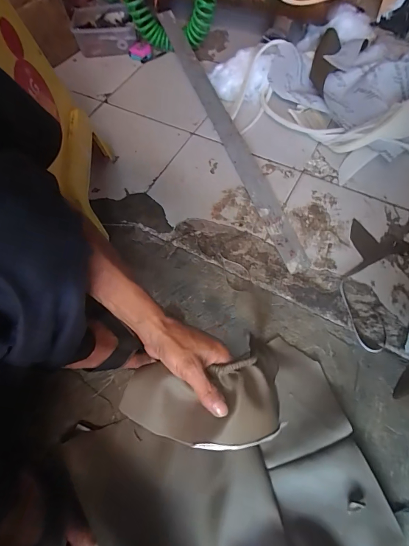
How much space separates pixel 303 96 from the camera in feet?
2.557

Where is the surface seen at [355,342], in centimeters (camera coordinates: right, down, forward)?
(26.8, 12.0, 58.8)

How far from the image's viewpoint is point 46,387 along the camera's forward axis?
0.591 meters

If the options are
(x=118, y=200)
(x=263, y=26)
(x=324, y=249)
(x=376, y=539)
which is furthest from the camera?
(x=263, y=26)

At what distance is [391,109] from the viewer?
0.670 m

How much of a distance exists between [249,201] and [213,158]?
0.486 feet

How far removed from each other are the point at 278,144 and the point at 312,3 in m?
0.329

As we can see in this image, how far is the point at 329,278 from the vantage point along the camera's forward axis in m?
0.634

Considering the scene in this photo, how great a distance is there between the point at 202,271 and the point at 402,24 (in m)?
0.955

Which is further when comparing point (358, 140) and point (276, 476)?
point (358, 140)

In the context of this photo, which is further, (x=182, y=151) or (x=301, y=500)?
(x=182, y=151)

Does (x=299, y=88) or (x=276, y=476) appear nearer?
(x=276, y=476)

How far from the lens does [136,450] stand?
53.7cm

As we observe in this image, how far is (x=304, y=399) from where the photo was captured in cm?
54.5

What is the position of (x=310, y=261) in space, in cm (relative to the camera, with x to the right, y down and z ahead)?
(21.1, -2.6, 64.6)

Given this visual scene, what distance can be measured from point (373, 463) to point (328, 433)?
7.8 cm

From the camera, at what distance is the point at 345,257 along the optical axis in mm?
639

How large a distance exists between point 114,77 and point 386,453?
1142mm

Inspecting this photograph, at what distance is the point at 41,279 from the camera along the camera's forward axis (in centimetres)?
22.7

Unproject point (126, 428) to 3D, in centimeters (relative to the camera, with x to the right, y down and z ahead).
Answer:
(-12.6, 24.7, 55.5)

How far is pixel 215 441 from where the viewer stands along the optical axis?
1.248 ft

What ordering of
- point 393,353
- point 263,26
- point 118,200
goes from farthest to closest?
point 263,26 → point 118,200 → point 393,353

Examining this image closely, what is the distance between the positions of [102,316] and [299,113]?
0.691 meters
